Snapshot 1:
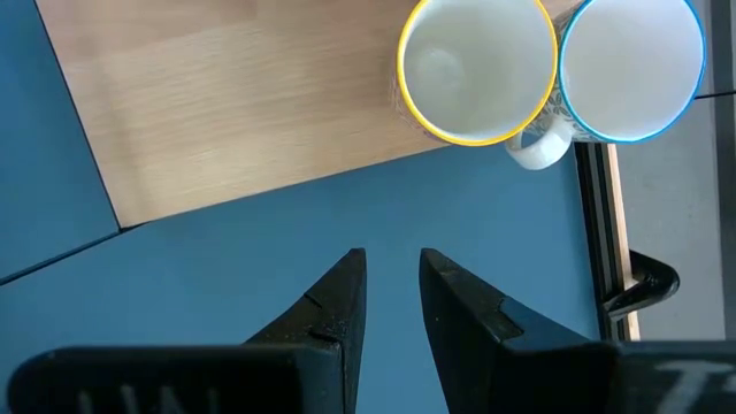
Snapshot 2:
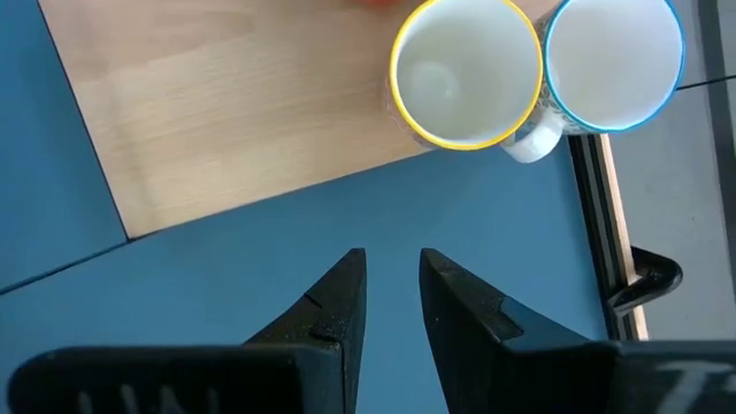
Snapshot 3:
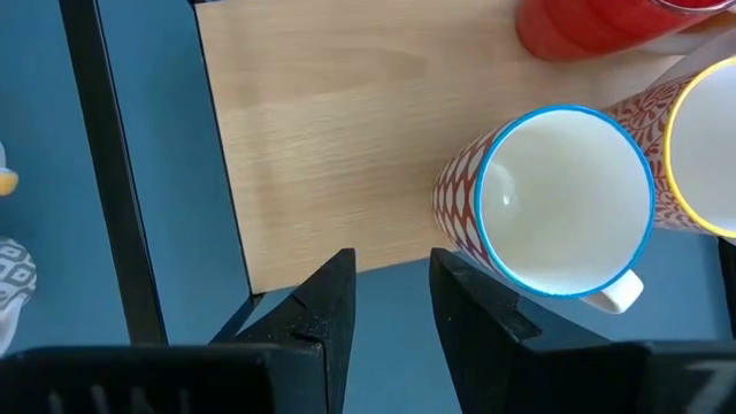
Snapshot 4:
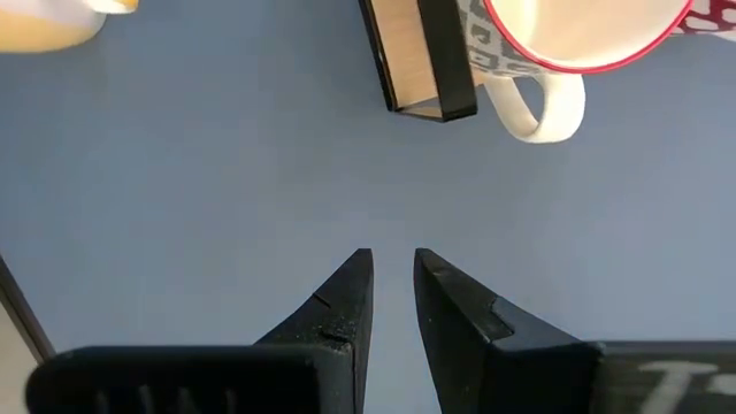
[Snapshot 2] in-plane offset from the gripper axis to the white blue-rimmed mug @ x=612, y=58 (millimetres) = right 134; up 61
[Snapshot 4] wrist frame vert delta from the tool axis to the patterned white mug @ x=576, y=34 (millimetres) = up 67
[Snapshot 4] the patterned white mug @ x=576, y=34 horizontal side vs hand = right
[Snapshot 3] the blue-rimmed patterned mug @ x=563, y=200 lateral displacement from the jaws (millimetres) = right 92
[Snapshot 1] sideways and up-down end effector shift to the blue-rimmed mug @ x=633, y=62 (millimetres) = right 140; up 58
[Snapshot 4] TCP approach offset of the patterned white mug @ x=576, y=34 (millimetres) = 51
